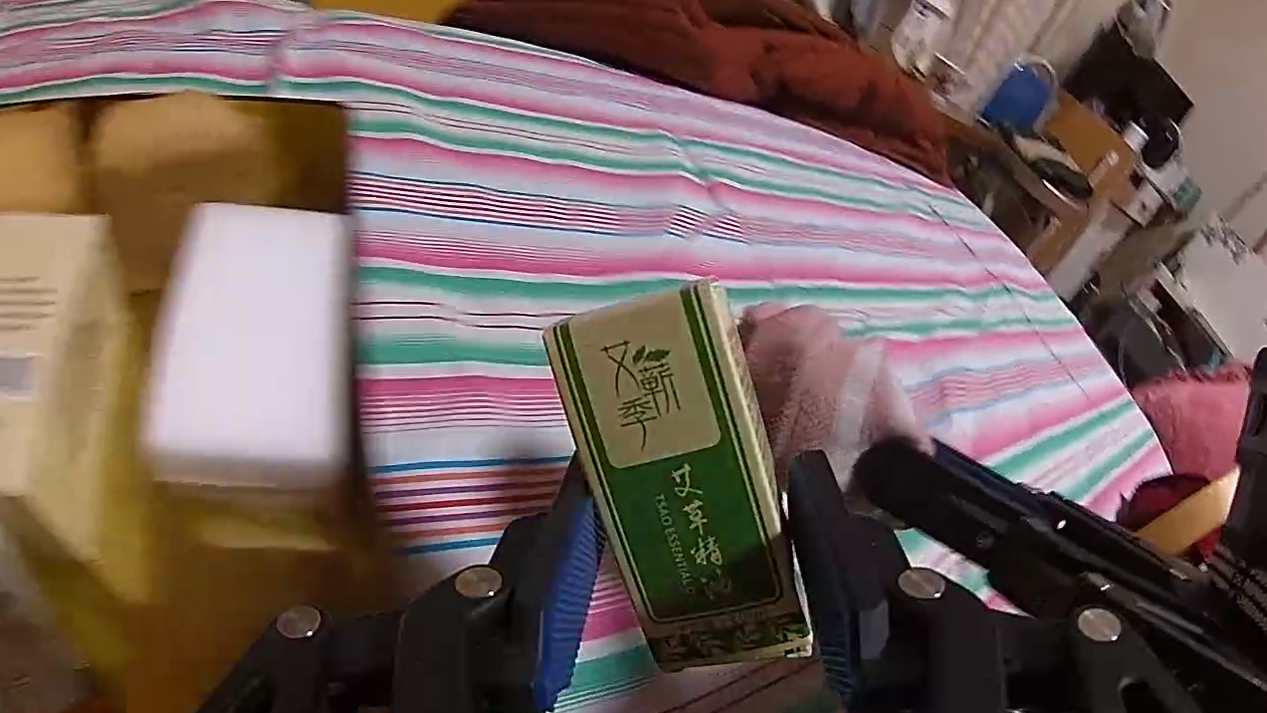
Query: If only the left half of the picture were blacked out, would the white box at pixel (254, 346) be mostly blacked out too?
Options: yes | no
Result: yes
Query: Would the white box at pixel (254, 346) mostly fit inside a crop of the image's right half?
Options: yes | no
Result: no
